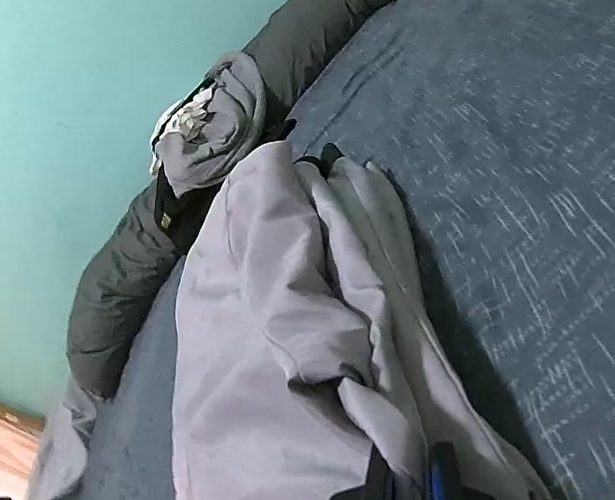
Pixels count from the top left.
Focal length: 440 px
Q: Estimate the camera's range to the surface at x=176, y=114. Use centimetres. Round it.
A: I'd say 93 cm.
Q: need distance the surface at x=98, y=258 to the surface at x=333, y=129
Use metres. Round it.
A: Best guess: 0.93 m.
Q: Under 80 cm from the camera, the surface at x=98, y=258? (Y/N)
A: N
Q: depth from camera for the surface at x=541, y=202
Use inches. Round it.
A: The depth is 7 in.
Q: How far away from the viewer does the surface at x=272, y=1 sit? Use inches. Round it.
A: It's about 42 in away.
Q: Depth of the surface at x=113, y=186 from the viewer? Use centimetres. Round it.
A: About 132 cm.
